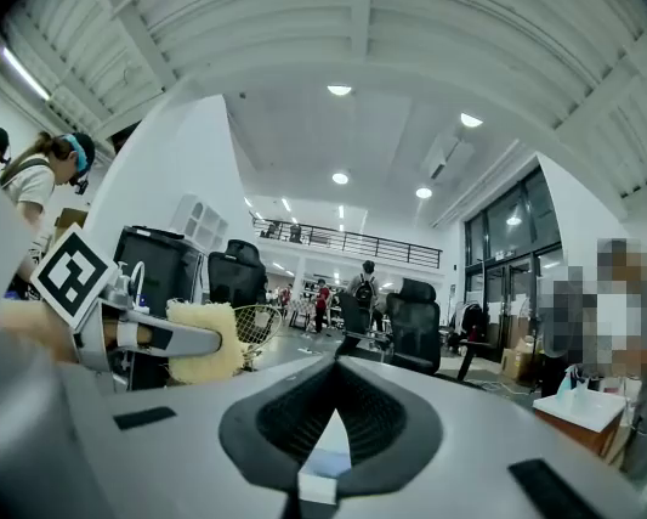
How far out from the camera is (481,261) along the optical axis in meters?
3.566

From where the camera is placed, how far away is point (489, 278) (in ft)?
10.612

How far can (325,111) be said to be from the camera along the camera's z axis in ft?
11.558

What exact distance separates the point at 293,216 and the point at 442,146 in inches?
199.79

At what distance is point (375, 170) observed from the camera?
15.517 feet

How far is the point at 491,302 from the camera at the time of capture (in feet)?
10.028

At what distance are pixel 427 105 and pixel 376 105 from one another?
102.8 cm

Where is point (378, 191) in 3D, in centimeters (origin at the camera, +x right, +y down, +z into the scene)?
(166.9, -213.2, 538.3)

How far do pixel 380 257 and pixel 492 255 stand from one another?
328.9 centimetres

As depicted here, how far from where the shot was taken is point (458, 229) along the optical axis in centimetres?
454.9

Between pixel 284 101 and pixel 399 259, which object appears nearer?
pixel 284 101

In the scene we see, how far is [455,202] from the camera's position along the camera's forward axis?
4.153 meters

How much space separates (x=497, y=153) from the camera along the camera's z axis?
2.692 meters

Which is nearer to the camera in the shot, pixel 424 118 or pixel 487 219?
pixel 424 118

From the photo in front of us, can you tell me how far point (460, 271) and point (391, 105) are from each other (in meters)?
4.410

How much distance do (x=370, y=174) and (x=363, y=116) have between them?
1.727 meters

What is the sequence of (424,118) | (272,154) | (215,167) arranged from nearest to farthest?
1. (215,167)
2. (424,118)
3. (272,154)

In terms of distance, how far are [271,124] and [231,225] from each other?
299.4 cm

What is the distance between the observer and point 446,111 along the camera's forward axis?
259.9cm

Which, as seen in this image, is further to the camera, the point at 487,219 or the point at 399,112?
the point at 487,219

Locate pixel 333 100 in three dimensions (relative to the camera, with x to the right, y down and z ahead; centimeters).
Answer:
(13.9, -340.0, 324.4)

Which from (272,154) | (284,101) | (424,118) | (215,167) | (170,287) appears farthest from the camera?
(272,154)

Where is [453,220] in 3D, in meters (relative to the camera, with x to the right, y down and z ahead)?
(3.808, -1.191, 4.622)
